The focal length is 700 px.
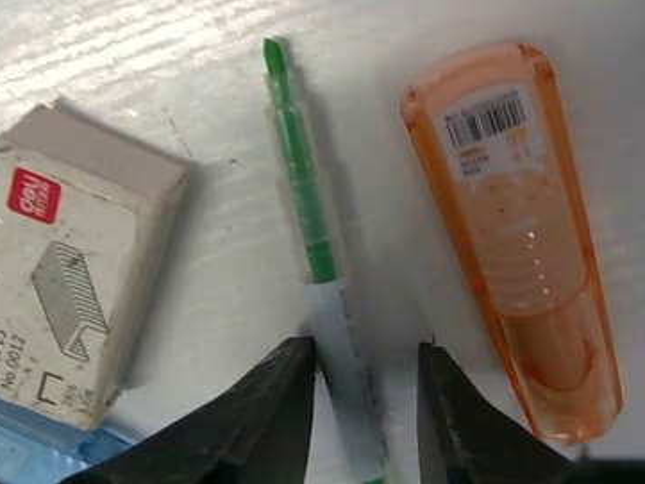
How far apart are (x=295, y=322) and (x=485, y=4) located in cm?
7.2

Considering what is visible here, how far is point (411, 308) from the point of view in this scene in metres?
0.14

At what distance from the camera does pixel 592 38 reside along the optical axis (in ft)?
0.41

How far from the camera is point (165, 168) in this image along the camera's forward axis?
0.13 metres

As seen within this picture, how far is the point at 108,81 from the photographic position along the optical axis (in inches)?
5.24

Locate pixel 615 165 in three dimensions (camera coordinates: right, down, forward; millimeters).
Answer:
(56, -15, 131)

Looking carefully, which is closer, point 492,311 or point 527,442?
point 527,442

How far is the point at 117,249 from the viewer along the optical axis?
0.13m

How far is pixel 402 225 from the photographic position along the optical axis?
0.453 ft

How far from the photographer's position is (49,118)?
130 mm

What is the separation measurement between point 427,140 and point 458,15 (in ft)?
0.08

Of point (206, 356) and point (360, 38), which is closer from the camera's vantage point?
point (360, 38)

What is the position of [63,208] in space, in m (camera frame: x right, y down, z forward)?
(-0.044, -0.006, 0.125)

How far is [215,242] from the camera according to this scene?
143 mm

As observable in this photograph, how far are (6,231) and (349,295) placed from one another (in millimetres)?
64

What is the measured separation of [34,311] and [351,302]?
60mm

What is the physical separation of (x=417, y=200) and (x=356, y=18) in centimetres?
3.5

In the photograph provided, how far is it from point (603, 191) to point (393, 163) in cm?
4.1

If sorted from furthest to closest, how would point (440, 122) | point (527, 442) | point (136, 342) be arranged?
point (136, 342), point (440, 122), point (527, 442)

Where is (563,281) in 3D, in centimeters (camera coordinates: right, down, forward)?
(4.5, 0.7, 12.8)

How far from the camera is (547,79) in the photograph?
11.8cm

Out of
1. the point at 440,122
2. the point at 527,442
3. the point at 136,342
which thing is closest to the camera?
the point at 527,442

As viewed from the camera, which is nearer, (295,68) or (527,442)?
(527,442)
